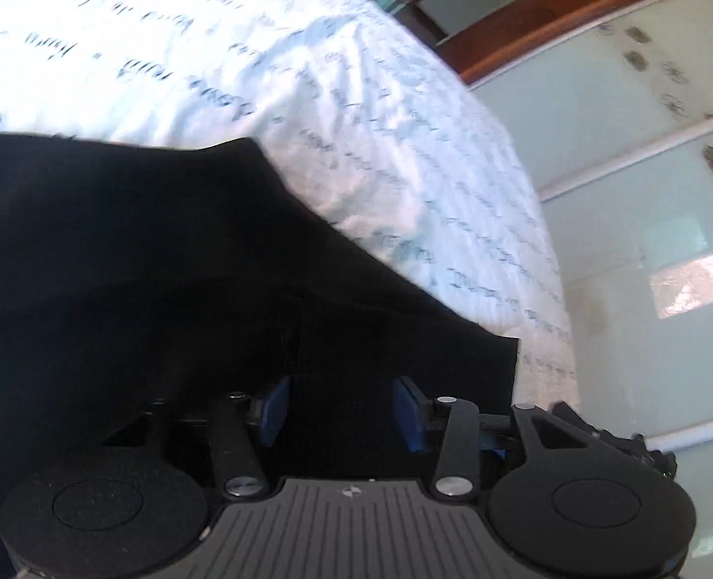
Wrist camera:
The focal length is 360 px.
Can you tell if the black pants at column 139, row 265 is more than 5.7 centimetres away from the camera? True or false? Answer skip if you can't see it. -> True
